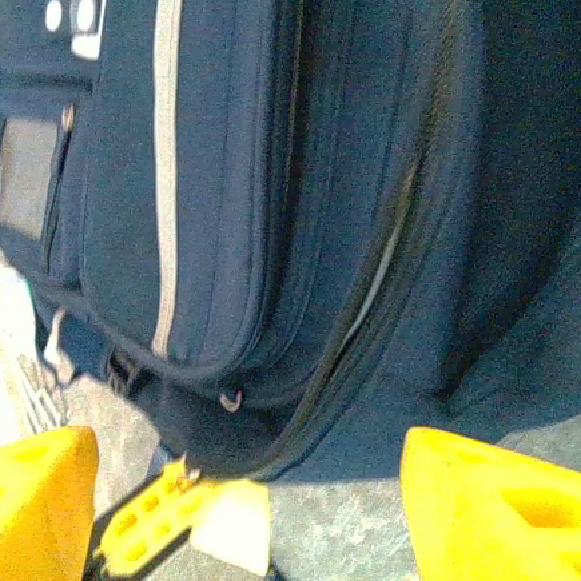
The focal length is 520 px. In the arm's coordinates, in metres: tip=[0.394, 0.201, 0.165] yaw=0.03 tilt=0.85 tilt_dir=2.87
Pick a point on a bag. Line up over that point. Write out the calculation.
Bag: pixel (317, 187)
Going straight down, the gripper lands at: (430, 354)
Gap right in the image: about -0.044 m
Gap up in the image: about 0.039 m
Image right, in the arm's axes = (cos(yaw), sin(yaw)) = (cos(0.03), sin(0.03)) = (1.000, 0.030)
Image up, in the arm's axes = (-sin(yaw), cos(yaw)) = (-0.030, 1.000)
Move = gap right * image right + gap up * image up = -0.044 * (1.000, 0.030) + 0.039 * (-0.030, 1.000) = (-0.045, 0.038) m
New position = tip + move = (0.394, 0.201) + (-0.045, 0.038) = (0.349, 0.239) m
Length of the move = sqrt((-0.045)^2 + 0.038^2) = 0.059 m
Lined up before moving (within 0.02 m)? 0.059 >= 0.02, so no
